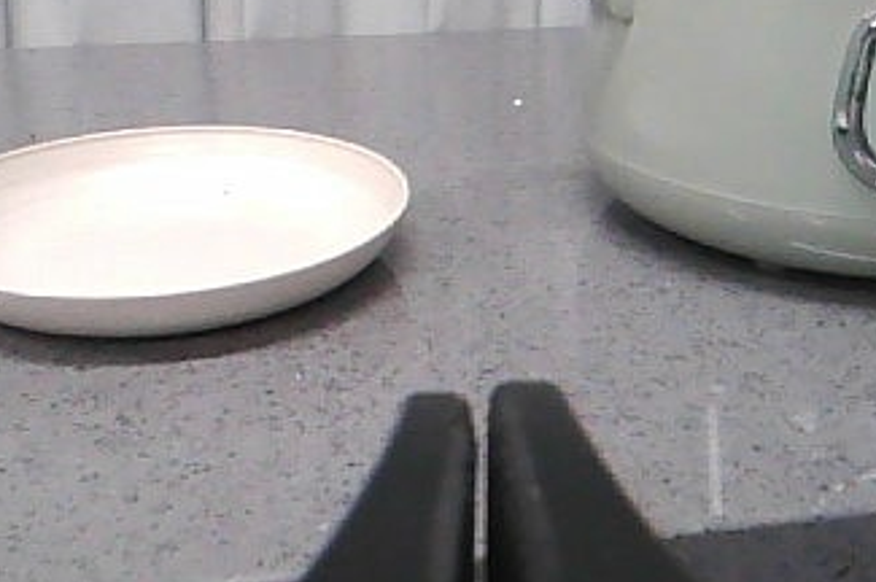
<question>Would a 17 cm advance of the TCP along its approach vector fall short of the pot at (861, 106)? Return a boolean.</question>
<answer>True</answer>
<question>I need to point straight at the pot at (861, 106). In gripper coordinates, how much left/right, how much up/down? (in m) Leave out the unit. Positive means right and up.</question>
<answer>0.138, -0.086</answer>
